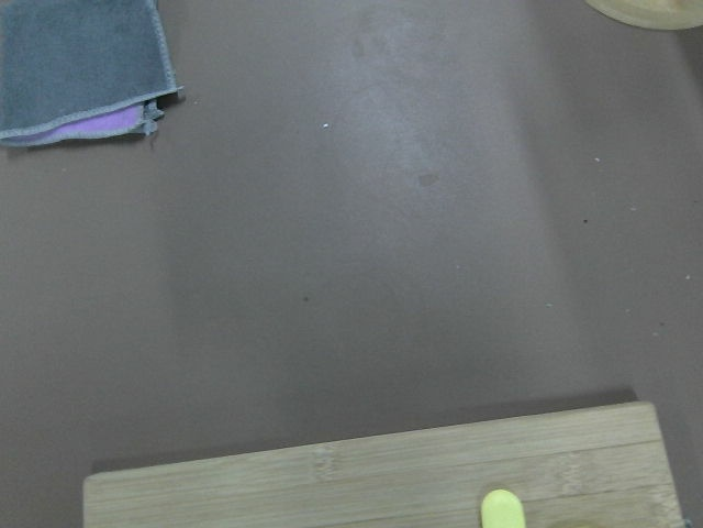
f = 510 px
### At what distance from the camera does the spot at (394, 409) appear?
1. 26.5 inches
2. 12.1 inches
2

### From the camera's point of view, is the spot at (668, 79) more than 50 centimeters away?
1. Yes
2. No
2

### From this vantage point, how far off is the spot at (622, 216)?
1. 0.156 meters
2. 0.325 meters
2

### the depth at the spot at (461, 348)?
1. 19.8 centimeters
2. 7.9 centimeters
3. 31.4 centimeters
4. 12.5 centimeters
3

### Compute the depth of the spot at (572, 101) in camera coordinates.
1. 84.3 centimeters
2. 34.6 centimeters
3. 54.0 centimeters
2

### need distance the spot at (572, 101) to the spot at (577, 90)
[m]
0.009 meters

